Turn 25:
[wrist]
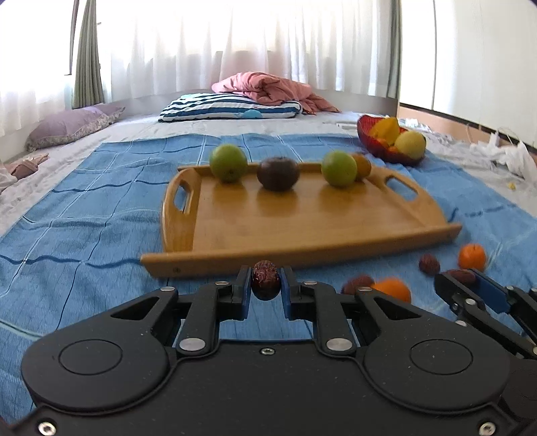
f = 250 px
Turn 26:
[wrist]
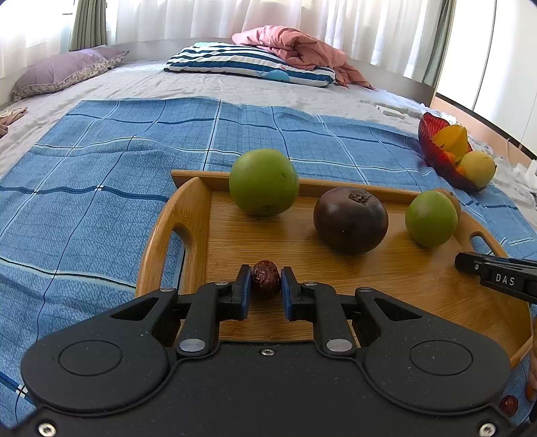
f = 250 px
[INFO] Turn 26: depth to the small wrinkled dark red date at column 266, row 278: 147 millimeters
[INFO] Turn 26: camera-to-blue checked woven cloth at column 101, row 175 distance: 236 millimeters
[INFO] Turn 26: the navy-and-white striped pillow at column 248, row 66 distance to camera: 852 millimeters
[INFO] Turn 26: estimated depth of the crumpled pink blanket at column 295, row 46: 846 millimeters
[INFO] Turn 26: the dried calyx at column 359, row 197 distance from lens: 199 millimeters
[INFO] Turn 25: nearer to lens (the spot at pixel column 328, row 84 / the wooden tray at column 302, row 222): the wooden tray at column 302, row 222
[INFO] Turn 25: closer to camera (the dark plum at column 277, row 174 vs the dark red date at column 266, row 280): the dark red date
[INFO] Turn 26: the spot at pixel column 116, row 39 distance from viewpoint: 1043 millimeters
